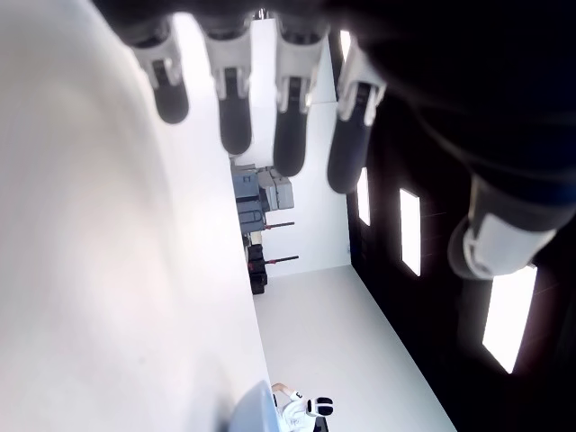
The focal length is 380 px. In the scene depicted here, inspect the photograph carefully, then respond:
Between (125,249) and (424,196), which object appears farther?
(424,196)

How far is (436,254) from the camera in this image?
137.02 inches

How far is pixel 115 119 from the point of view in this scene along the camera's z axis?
0.11 metres

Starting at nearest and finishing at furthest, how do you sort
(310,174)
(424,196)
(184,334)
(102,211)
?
1. (102,211)
2. (184,334)
3. (424,196)
4. (310,174)

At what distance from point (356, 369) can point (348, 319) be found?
78.8 cm

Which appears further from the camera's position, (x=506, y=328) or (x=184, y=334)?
(x=506, y=328)

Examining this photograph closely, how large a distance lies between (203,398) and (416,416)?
364.9 cm

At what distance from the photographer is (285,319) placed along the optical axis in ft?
14.43

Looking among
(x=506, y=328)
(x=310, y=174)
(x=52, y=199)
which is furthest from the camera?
(x=310, y=174)

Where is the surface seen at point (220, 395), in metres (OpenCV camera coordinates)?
(-0.039, 0.103, 0.203)

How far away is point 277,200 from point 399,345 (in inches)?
90.54

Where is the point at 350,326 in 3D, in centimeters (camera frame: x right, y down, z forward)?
(74.7, 121.3, 424.7)

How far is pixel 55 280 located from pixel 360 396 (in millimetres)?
3781

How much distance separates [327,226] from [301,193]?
2.003 feet

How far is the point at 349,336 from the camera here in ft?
13.47

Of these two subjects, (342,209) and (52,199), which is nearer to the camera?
(52,199)

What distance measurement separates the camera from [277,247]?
534.9cm

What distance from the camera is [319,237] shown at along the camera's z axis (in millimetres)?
5274

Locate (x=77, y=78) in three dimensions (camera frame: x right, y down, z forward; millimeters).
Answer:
(-54, -37, 79)

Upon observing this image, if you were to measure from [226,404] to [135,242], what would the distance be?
0.14 meters

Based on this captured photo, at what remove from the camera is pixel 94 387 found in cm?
6.9

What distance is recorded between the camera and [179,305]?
158 mm

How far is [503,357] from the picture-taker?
8.327 ft
